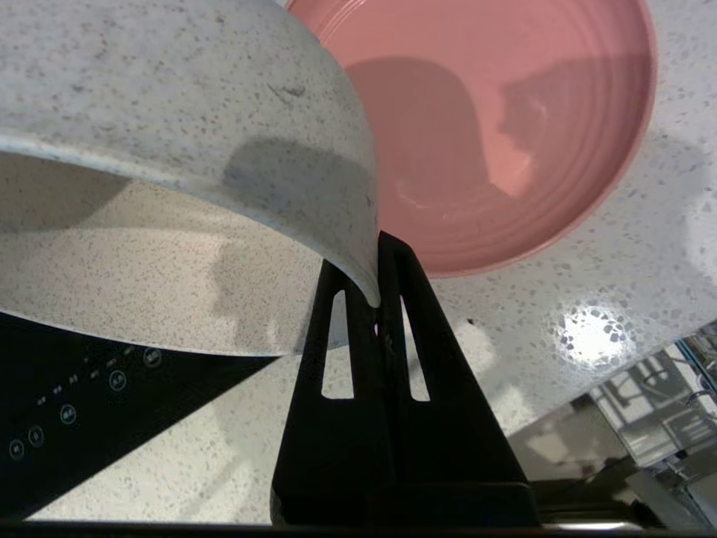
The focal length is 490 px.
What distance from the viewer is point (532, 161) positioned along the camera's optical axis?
0.811ft

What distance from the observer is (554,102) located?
24.5cm

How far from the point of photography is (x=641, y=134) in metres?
0.215

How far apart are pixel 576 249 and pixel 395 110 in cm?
11.7

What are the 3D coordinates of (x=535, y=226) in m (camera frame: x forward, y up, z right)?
(0.235, 0.020, 0.082)

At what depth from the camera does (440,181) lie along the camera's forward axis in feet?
0.844

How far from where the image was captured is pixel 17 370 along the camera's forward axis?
301mm

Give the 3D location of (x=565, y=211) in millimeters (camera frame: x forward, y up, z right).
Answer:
(229, 27, 94)

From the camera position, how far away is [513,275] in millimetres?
249

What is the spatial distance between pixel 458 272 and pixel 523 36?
0.123 meters

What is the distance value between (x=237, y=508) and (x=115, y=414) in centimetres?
9.5

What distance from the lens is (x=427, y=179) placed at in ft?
0.849

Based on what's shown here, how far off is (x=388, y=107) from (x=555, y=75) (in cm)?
8.3

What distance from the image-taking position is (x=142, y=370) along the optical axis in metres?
0.280
